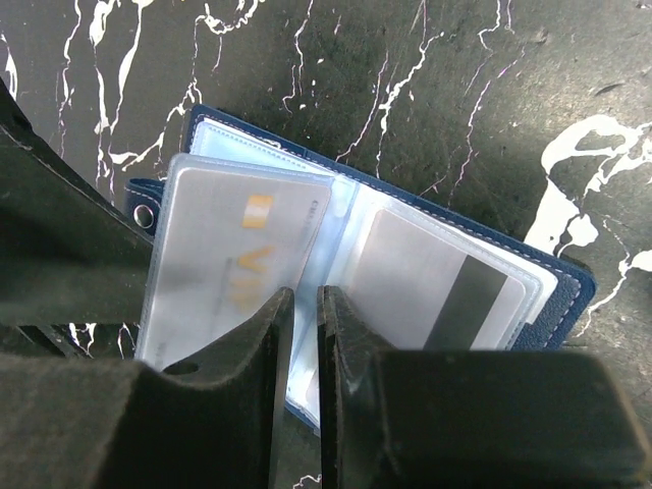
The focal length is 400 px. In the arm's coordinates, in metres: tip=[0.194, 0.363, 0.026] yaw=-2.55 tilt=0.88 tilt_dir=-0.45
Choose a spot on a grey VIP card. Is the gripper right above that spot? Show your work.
Grey VIP card: pixel (238, 231)
Spot straight below the gripper: (306, 292)
Error right in the image: about -0.004 m
Error up in the image: about 0.025 m
Image right, in the arm's axes = (cos(yaw), sin(yaw)) = (cos(-2.55), sin(-2.55)) = (-0.830, -0.558)
Image up, in the arm's axes = (-sin(yaw), cos(yaw)) = (0.558, -0.830)
Move = error right * image right + error up * image up = -0.004 * (-0.830, -0.558) + 0.025 * (0.558, -0.830) = (0.017, -0.019) m
Target = tip + move = (0.194, 0.363) + (0.017, -0.019) = (0.211, 0.344) m
Length of the move = sqrt(0.017^2 + (-0.019)^2) = 0.025 m
Lined up (within 0.02 m)? 0.025 >= 0.02, so no
